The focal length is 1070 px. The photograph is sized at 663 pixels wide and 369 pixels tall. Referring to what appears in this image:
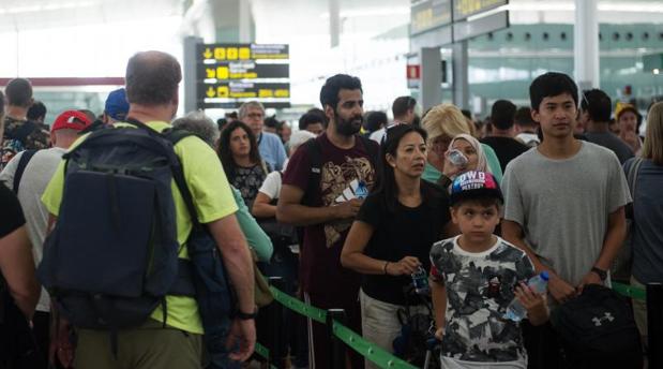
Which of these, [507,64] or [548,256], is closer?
[548,256]

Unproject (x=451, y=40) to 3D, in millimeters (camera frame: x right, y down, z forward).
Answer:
(1840, -2210, 16469)

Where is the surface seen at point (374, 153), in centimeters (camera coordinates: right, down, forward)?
(24, -17, 590)

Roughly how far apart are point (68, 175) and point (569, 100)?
247 centimetres

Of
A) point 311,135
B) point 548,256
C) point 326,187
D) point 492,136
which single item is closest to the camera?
point 548,256

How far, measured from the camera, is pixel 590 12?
17.5m

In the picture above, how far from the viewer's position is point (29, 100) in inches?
319

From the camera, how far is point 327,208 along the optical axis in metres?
5.65

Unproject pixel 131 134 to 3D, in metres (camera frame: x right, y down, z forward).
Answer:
(-0.66, -0.17, 3.56)

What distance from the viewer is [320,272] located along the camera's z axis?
18.9 feet

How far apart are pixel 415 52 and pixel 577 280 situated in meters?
14.7

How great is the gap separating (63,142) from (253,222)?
145 centimetres

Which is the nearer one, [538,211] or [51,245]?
[51,245]

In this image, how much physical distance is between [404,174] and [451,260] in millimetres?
808

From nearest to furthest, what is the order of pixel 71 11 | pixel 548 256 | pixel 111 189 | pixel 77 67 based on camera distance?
pixel 111 189, pixel 548 256, pixel 77 67, pixel 71 11

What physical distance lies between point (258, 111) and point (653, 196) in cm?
632

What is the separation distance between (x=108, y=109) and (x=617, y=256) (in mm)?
2852

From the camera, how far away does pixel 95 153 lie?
3.59 metres

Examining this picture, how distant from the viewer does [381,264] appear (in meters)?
4.94

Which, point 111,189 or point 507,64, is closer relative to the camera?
point 111,189

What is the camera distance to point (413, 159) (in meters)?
5.09

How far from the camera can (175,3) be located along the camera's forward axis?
25.7m

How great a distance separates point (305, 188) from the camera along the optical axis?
5.78 m
